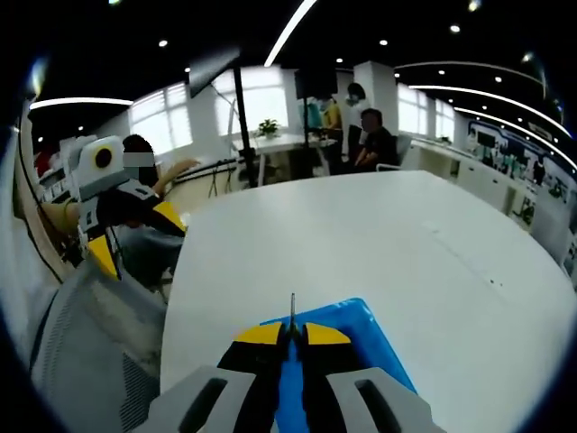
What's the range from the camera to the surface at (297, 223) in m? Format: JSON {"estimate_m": 0.45}
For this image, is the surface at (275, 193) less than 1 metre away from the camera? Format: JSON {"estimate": true}
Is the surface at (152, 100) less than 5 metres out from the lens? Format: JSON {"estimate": true}
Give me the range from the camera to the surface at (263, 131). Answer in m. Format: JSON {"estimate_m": 2.64}
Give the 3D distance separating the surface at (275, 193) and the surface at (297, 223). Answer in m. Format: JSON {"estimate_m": 0.21}
